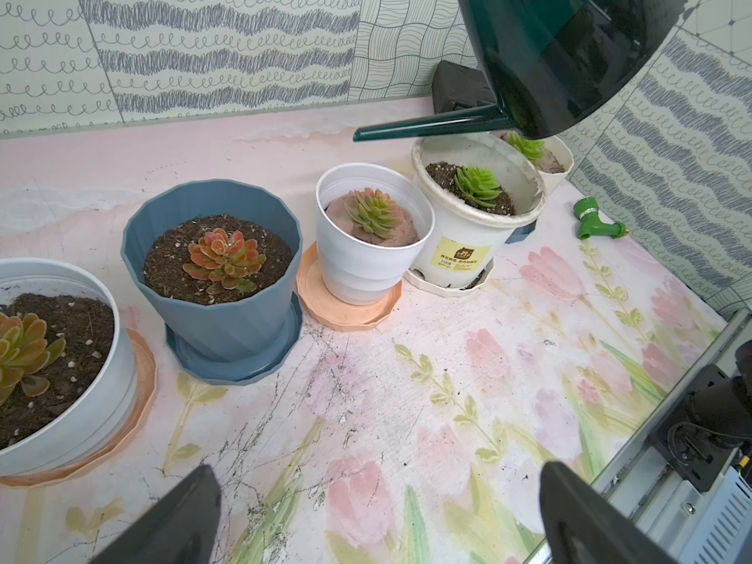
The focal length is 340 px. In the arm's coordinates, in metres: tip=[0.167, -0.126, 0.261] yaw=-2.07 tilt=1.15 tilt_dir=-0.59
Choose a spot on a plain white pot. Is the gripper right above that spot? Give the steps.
Plain white pot: at (364, 269)
Going straight down, the gripper lands at: (324, 546)
Gap right in the image ≈ 0.013 m
Gap up in the image ≈ 0.212 m
Image right, in the arm's axes = (cos(yaw), sin(yaw)) = (cos(-2.07), sin(-2.07)) = (-0.479, -0.878)
Image up, in the arm's axes = (-sin(yaw), cos(yaw)) = (0.878, -0.479)
Move = gap right × image right + gap up × image up = 0.013 × (-0.479, -0.878) + 0.212 × (0.878, -0.479) = (0.180, -0.113) m
Target = tip + move = (0.167, -0.126) + (0.180, -0.113) = (0.347, -0.239) m
Distance to move = √(0.180² + (-0.113)²) = 0.213 m
Lined up (within 0.02 m)? 0.213 ≥ 0.02, so no
